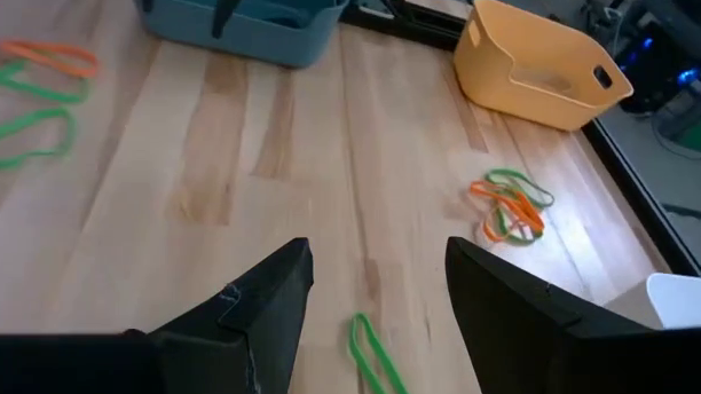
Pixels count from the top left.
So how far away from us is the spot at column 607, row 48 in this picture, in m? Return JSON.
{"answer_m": 3.202}

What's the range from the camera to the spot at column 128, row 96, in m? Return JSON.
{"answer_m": 0.305}

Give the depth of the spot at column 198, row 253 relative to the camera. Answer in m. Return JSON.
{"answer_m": 0.245}

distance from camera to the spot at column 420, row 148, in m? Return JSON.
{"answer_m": 0.383}

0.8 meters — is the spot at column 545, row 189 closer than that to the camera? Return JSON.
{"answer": true}

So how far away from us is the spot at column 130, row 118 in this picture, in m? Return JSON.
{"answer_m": 0.292}

